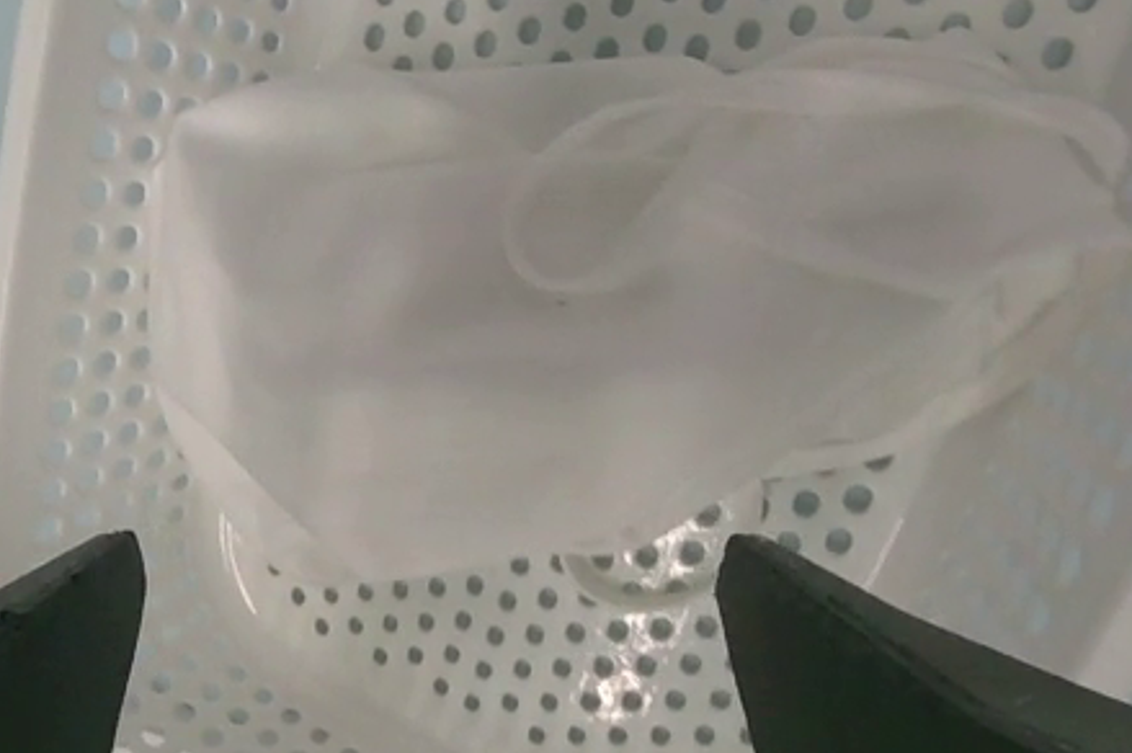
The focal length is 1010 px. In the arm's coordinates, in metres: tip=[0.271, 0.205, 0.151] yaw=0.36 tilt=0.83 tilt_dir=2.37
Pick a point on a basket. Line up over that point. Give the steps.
Basket: at (91, 119)
Where the gripper would land: (585, 458)
Error right in the image ≈ -0.112 m
Error up in the image ≈ 0.076 m
Image right, in the arm's axes = (cos(yaw), sin(yaw)) = (cos(0.36), sin(0.36)) = (0.936, 0.352)
Image up, in the arm's axes = (-sin(yaw), cos(yaw)) = (-0.352, 0.936)
Move = error right × image right + error up × image up = -0.112 × (0.936, 0.352) + 0.076 × (-0.352, 0.936) = (-0.132, 0.032) m
Goal = tip + move = (0.271, 0.205) + (-0.132, 0.032) = (0.139, 0.237) m
Distance to move = √((-0.132)² + 0.032²) = 0.136 m
Lined up before moving (within 0.02 m)? 0.136 ≥ 0.02, so no
